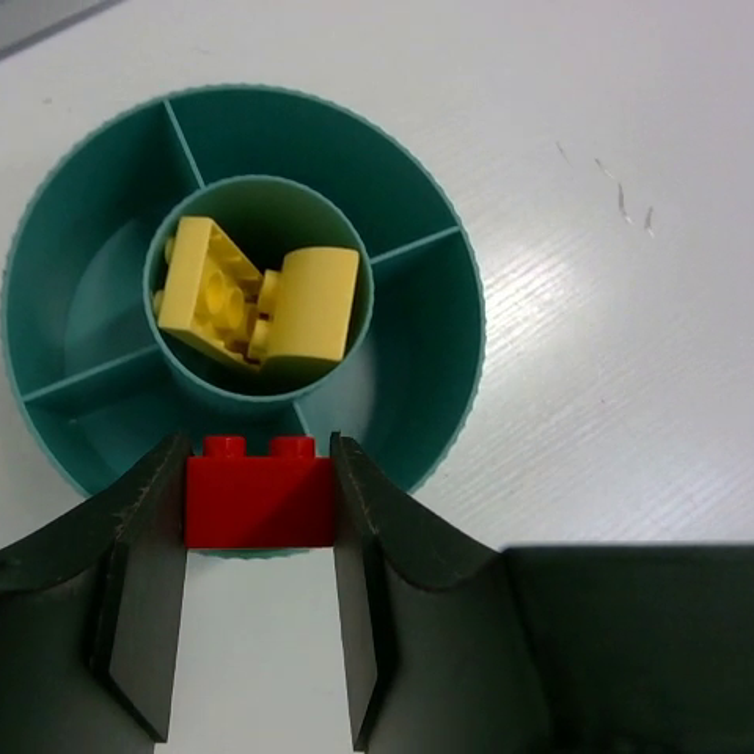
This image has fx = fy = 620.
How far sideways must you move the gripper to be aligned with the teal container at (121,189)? 5.4 centimetres left
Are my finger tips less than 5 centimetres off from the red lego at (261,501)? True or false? True
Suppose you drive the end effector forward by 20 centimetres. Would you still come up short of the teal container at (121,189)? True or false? False
